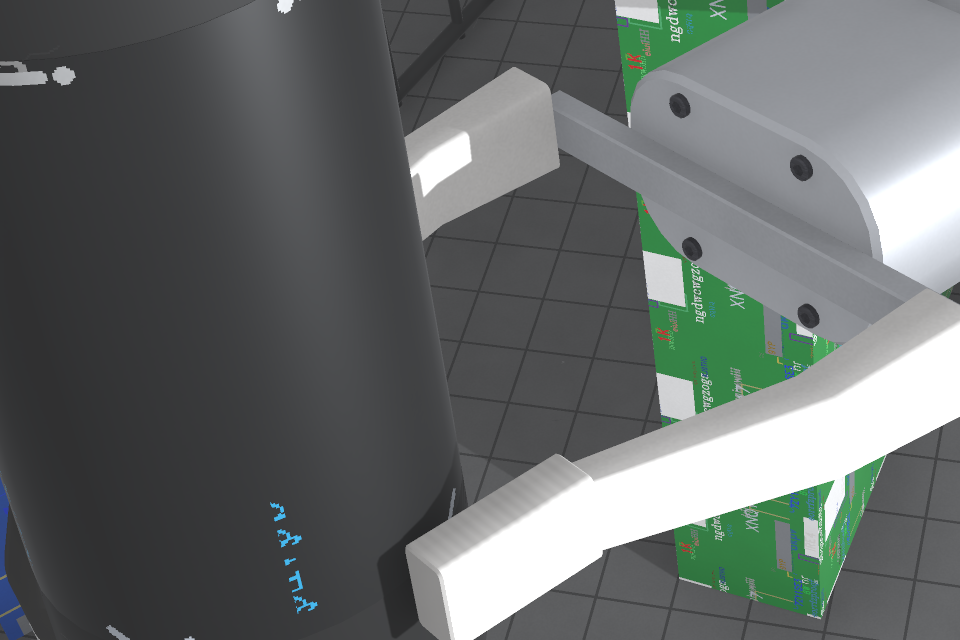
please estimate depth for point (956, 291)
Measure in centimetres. 87.1
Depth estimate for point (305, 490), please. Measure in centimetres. 33.4
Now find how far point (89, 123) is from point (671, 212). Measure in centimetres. 18.8
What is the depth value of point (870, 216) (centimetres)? 40.1
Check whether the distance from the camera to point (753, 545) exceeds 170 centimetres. No
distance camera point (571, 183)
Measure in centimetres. 94.0
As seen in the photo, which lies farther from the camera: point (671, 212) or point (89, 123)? point (671, 212)
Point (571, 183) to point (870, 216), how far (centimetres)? 54.2
